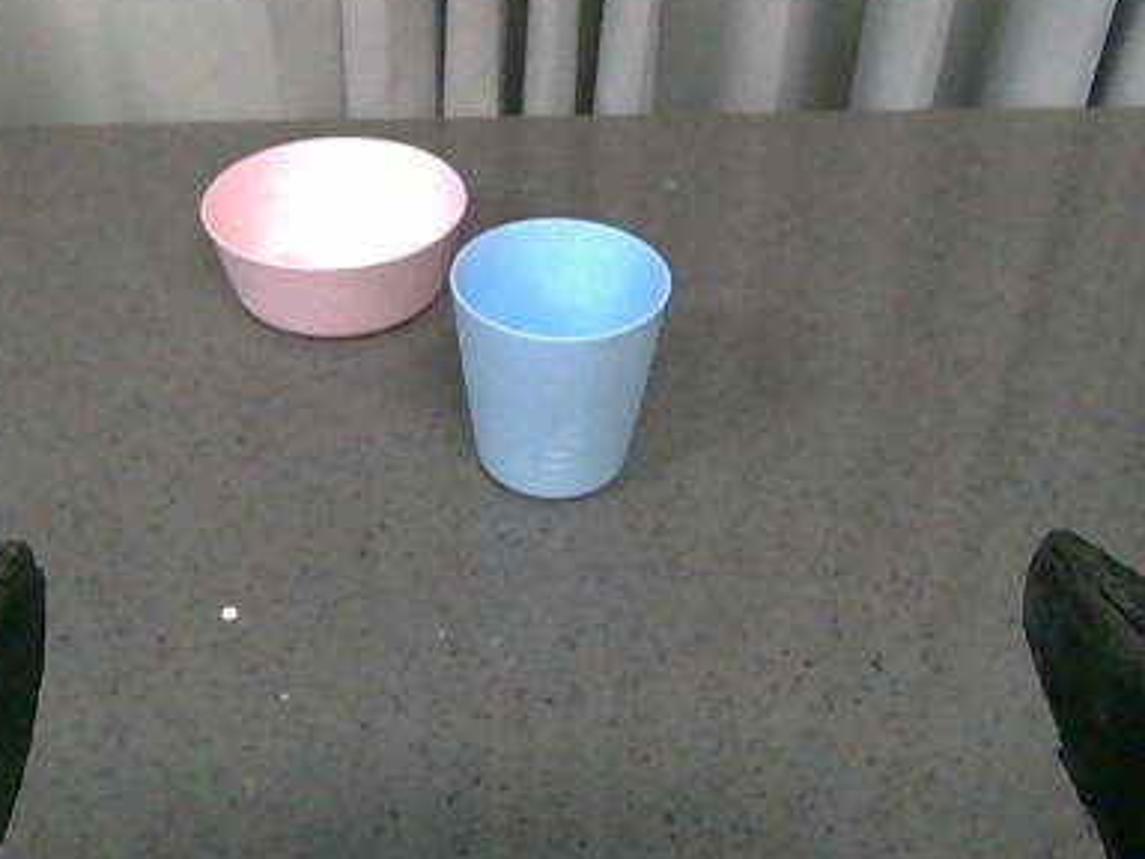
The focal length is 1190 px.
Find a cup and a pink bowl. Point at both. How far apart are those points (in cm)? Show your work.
Cup: pixel (562, 302), depth ≈ 45.5 cm
Pink bowl: pixel (335, 231), depth ≈ 59.7 cm
Difference in the image plane ≈ 10.5 cm
Depth difference = 59.7 − 45.5 = 14.2 cm
Total distance = √(difference in the image plane² + depth difference²) = √(10.5² + 14.2²) = 17.7 cm
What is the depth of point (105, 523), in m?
0.432
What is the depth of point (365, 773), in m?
0.344
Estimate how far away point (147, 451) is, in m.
0.465
